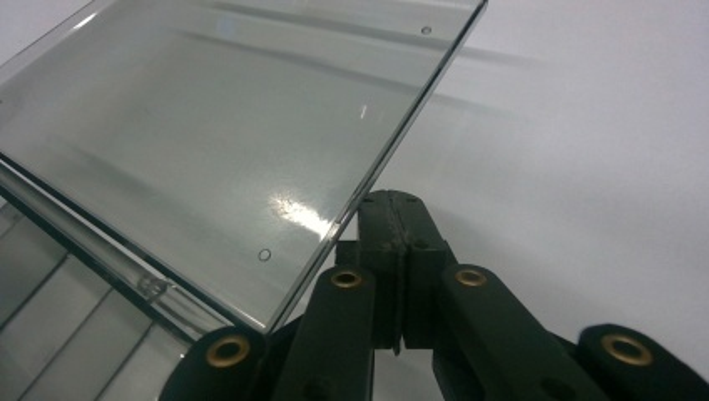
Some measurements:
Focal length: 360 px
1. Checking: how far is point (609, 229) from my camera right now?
11.1 centimetres
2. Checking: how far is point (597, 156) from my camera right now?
12.3 centimetres
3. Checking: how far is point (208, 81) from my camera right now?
18.9 centimetres
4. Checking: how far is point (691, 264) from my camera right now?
10.1 centimetres
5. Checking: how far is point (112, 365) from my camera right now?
12.4 centimetres
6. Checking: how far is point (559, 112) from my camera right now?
13.5 centimetres
